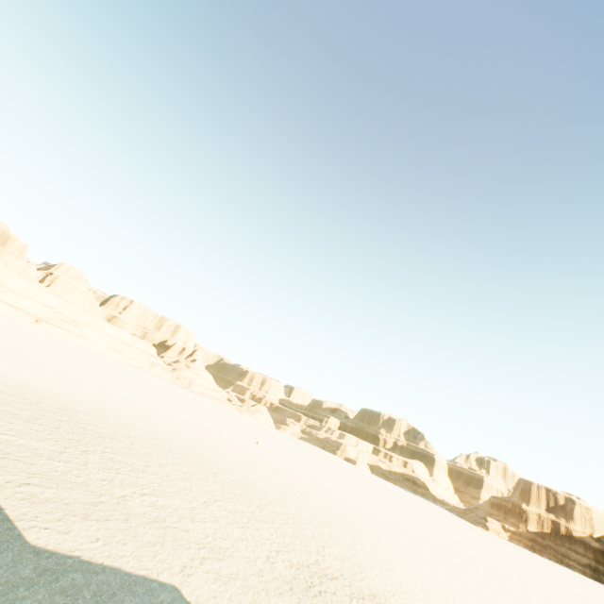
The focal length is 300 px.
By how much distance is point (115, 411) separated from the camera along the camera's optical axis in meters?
21.5

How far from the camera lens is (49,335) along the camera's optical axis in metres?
60.7

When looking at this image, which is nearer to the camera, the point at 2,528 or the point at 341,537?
the point at 2,528

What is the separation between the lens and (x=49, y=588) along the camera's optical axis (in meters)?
5.41

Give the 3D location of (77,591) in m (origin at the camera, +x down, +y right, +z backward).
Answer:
(5.38, -4.17, -5.62)

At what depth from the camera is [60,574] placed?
582 centimetres

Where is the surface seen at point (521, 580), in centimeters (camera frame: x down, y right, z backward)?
(2581, 2031, -2795)

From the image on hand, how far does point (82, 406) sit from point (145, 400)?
623 inches

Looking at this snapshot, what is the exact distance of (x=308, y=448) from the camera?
261 ft

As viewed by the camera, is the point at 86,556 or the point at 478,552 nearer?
the point at 86,556

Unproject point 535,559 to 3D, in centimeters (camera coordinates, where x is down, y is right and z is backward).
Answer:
(4833, 4389, -5675)

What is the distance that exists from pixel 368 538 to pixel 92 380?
94.1ft

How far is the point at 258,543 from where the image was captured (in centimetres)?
1101

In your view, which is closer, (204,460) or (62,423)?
(62,423)

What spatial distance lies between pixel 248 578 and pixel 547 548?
9269cm

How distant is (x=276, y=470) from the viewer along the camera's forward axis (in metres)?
27.2

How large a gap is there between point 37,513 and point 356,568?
12050mm

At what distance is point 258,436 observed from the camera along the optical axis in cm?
5144

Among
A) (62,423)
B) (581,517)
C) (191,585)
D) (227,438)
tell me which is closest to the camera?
(191,585)

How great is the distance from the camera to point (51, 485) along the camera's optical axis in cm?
867

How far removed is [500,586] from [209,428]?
2837cm

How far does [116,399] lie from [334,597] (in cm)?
2401

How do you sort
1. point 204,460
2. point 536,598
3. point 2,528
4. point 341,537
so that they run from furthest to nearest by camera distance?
point 536,598
point 204,460
point 341,537
point 2,528
